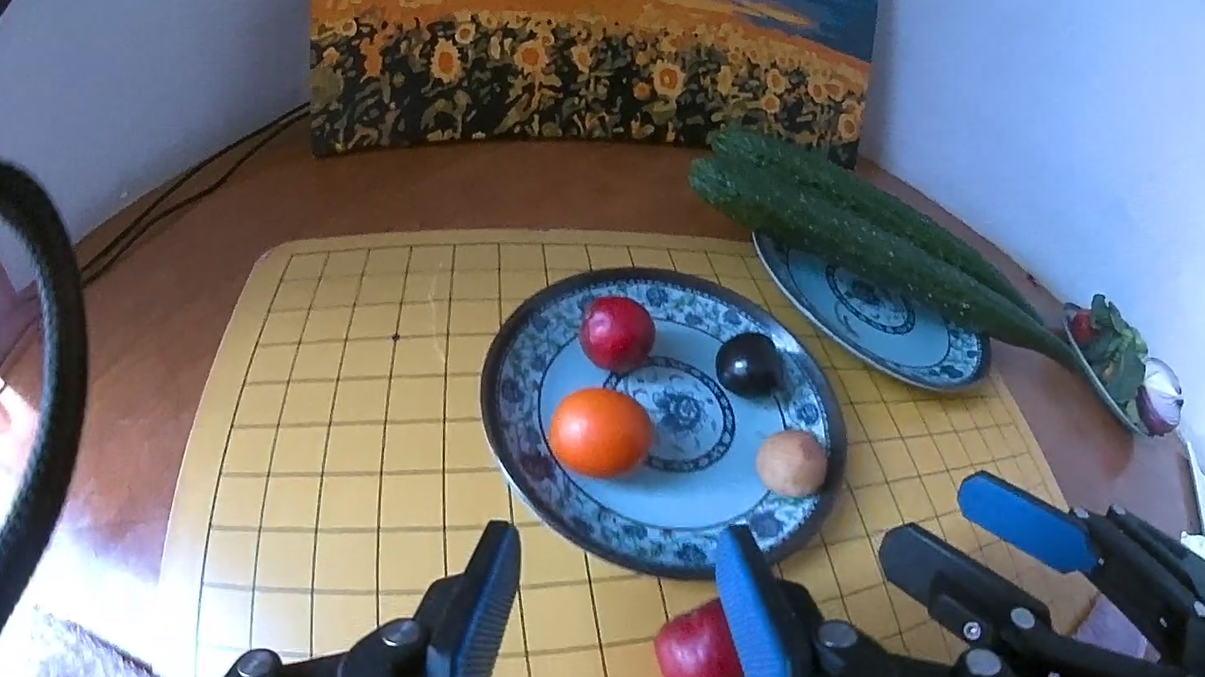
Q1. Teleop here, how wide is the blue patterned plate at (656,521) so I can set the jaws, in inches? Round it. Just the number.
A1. 6

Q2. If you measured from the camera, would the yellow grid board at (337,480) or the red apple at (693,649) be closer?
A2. red apple

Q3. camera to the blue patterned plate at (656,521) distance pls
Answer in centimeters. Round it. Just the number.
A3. 17

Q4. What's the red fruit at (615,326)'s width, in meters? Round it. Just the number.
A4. 0.03

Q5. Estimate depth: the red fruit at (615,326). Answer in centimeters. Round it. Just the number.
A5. 19

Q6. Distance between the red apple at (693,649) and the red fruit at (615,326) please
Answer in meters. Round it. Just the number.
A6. 0.12

